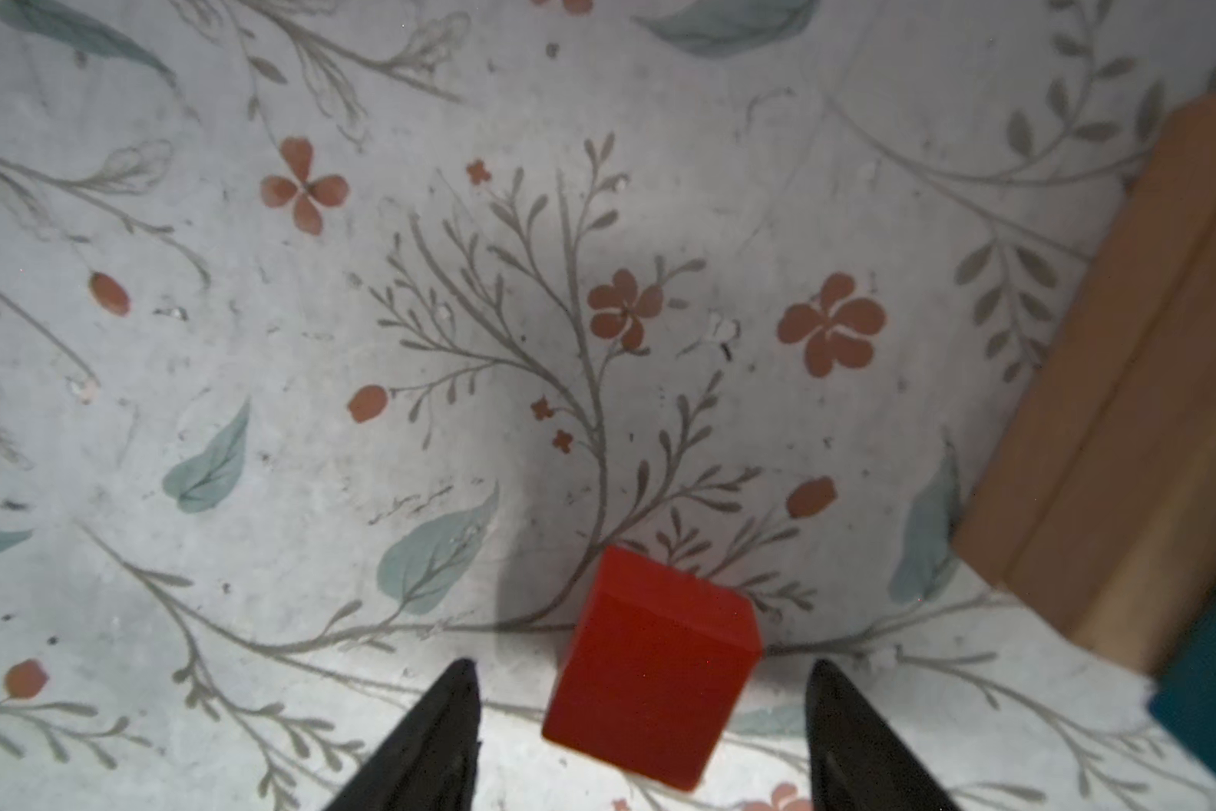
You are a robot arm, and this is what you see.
The red cube lies at roughly 86mm from the camera.
The estimated width of the red cube is 29mm.
